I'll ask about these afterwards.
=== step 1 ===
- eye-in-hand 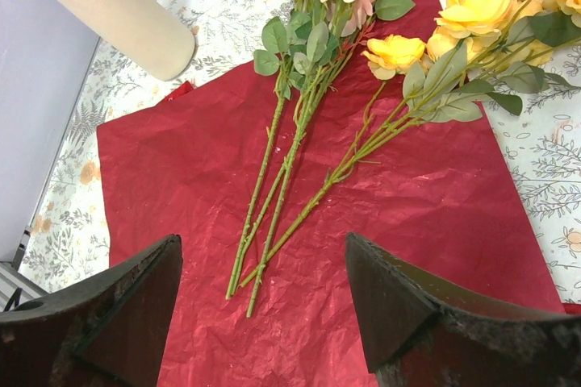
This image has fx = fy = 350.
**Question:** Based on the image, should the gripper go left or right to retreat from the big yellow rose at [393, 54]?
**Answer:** left

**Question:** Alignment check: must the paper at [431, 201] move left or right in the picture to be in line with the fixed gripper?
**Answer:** left

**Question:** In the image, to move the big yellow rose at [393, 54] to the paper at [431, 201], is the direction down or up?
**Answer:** down

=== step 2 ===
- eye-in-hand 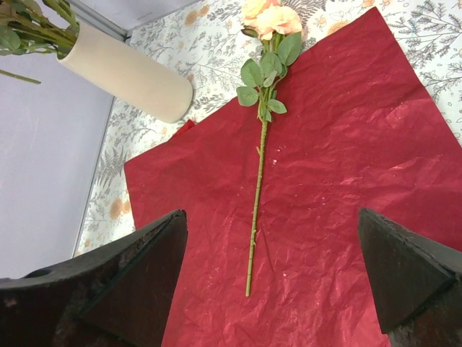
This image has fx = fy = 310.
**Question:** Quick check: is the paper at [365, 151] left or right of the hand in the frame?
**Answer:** right

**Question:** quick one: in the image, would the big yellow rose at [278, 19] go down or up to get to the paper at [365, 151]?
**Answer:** down

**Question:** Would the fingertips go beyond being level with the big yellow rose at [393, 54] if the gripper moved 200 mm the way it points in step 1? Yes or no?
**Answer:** no

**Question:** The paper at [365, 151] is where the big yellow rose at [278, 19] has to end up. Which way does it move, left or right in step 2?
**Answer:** right

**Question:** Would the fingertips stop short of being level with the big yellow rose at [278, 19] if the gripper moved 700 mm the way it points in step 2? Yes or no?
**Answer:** no

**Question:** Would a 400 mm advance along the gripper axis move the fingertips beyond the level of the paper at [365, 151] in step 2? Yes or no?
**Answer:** yes

